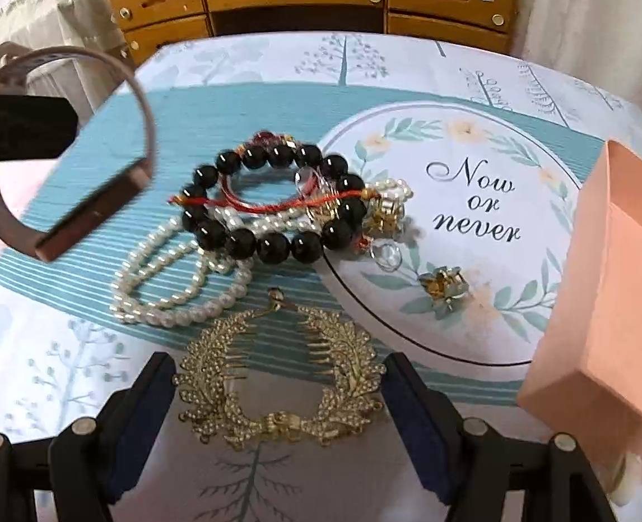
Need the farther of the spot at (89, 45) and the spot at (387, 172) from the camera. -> The spot at (89, 45) is the farther one.
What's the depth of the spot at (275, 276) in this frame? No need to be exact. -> 16 cm from the camera.
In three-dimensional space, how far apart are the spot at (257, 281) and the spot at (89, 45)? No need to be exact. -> About 120 cm.
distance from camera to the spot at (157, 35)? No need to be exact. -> It's about 82 cm away.
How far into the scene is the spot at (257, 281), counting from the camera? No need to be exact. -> It's about 16 cm away.
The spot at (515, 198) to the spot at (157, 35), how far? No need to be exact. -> About 111 cm apart.
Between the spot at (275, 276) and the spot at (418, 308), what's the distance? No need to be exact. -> Looks like 7 cm.
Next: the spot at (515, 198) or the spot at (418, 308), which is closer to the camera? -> I'd say the spot at (418, 308).
